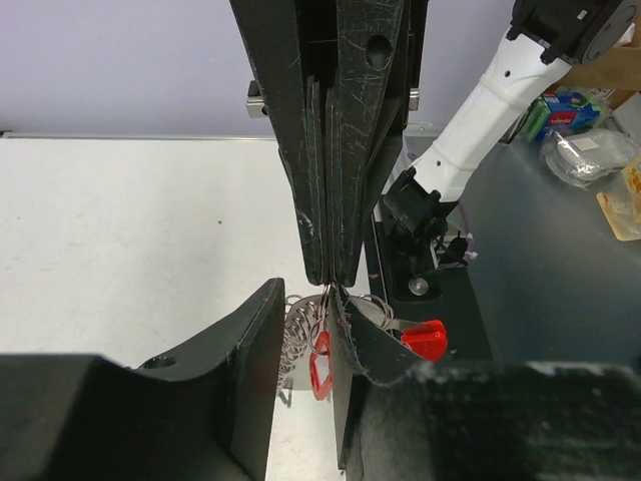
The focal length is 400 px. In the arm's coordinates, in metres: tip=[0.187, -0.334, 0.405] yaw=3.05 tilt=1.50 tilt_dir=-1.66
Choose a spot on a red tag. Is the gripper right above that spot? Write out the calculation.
Red tag: at (433, 331)
Spot straight below the gripper: (303, 320)
Gap right in the picture ≈ 0.065 m
Gap up in the picture ≈ 0.007 m, ignoring height (the point only appears below the landing spot because of the viewpoint)
Picture right, in the arm's axes = (cos(yaw), sin(yaw)) = (cos(3.05), sin(3.05)) = (-0.996, 0.091)
Picture up, in the arm's axes = (-sin(yaw), cos(yaw)) = (-0.091, -0.996)
Move = gap right · picture right + gap up · picture up = 0.065 · (-0.996, 0.091) + 0.007 · (-0.091, -0.996) = (-0.065, -0.001) m
New position = tip + move = (0.187, -0.334) + (-0.065, -0.001) = (0.122, -0.335) m
Distance to move = √((-0.065)² + (-0.001)²) = 0.065 m
Lined up (within 0.02 m)? 0.065 ≥ 0.02, so no
